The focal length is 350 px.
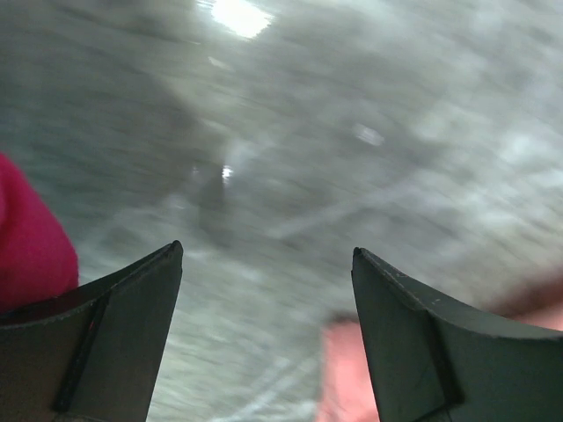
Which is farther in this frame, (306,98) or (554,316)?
(554,316)

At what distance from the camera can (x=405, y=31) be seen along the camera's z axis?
0.134 m

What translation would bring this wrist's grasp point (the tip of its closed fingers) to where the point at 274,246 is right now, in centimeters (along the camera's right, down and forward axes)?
(0.3, -0.1, 2.6)

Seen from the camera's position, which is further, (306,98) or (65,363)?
(306,98)

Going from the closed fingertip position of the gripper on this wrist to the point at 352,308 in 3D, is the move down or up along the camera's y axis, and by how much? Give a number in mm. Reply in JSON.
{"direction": "down", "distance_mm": 35}

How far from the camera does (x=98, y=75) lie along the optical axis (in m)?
0.142

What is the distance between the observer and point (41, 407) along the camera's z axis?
0.068 m

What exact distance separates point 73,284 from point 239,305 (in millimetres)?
100

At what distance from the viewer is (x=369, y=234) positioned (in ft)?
0.564

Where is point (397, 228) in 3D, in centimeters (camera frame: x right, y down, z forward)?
(5.8, 0.7, 17.0)

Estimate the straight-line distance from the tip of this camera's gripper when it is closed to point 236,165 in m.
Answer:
0.043

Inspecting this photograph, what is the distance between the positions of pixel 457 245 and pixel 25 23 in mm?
215

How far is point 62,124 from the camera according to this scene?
15.1 cm

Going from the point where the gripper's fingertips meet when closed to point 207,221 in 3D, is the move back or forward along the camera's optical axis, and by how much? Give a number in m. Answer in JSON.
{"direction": "forward", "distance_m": 0.021}

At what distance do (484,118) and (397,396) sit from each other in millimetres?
121

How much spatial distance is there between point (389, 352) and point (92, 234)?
5.89 inches

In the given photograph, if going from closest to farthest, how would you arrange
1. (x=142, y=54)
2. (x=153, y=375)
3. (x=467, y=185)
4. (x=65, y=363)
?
(x=65, y=363) < (x=153, y=375) < (x=142, y=54) < (x=467, y=185)

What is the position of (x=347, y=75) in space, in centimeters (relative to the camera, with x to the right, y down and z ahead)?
(2.8, -5.7, 14.2)

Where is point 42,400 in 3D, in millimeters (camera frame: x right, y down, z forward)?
(-47, 37, 67)

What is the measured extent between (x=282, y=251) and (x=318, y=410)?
124 mm

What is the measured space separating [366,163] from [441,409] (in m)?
0.107

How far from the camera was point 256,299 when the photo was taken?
18.9cm

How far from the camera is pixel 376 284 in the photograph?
0.373 ft

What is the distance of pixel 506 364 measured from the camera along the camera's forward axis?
49 millimetres

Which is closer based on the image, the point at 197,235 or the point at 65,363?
the point at 65,363

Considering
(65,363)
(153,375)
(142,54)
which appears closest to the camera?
(65,363)

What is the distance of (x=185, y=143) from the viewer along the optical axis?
154 millimetres
